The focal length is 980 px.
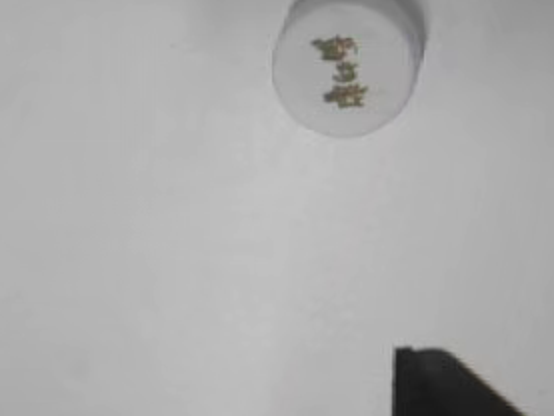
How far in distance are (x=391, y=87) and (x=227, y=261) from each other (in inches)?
2.53

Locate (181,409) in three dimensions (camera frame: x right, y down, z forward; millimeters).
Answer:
(-26, 54, 264)

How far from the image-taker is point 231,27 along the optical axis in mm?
219

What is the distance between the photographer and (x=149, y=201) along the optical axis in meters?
0.24

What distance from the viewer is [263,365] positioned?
0.25 m

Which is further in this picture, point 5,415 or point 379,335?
point 5,415

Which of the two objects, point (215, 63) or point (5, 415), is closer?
point (215, 63)

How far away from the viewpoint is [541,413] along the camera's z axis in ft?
0.80

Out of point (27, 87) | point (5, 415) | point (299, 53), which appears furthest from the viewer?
point (5, 415)

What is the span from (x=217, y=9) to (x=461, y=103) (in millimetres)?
57

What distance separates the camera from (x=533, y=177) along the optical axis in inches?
8.70

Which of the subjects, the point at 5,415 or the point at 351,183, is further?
the point at 5,415

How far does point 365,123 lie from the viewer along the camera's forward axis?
0.21 m

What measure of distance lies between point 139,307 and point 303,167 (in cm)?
6.0

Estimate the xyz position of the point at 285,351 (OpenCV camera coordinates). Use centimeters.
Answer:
(0.2, 3.6, 25.0)

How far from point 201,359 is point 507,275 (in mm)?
80

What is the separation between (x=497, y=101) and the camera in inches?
8.49

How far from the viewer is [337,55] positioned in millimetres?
204

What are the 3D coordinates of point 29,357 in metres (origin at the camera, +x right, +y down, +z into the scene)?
(-0.068, 0.041, 0.266)

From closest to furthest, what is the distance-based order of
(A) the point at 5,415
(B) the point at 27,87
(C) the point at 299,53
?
1. (C) the point at 299,53
2. (B) the point at 27,87
3. (A) the point at 5,415

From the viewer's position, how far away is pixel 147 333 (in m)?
0.26

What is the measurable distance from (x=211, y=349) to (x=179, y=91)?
2.74 inches

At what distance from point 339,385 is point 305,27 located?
0.10m
